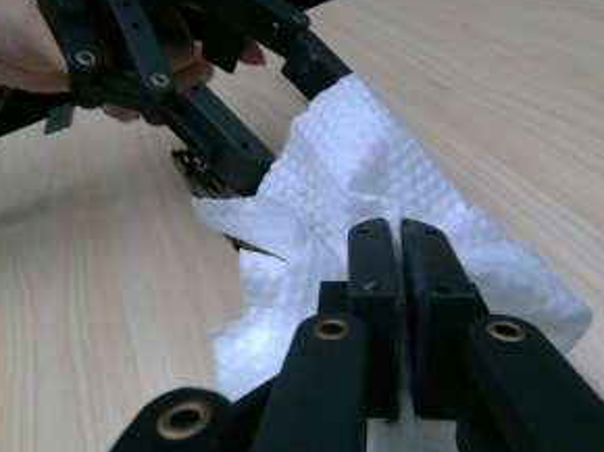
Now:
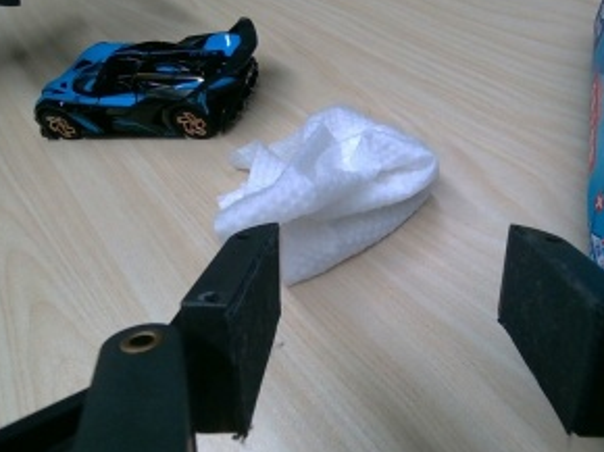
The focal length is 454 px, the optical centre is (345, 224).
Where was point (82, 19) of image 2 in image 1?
hidden
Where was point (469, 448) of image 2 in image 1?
out of view
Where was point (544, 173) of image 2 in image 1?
out of view
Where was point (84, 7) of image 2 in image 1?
hidden
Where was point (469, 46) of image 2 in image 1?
out of view
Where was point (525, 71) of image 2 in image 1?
out of view
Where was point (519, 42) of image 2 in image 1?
out of view
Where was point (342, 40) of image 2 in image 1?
out of view
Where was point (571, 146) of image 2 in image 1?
out of view
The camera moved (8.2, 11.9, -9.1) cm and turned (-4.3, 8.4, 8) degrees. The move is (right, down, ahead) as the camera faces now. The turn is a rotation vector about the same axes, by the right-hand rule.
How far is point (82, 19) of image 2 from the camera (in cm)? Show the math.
Match in image 1: hidden, so can't triangulate
Estimated depth ≈ 37.7 cm
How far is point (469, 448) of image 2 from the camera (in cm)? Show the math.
Match in image 1: out of view, so can't triangulate
Estimated depth ≈ 13.7 cm
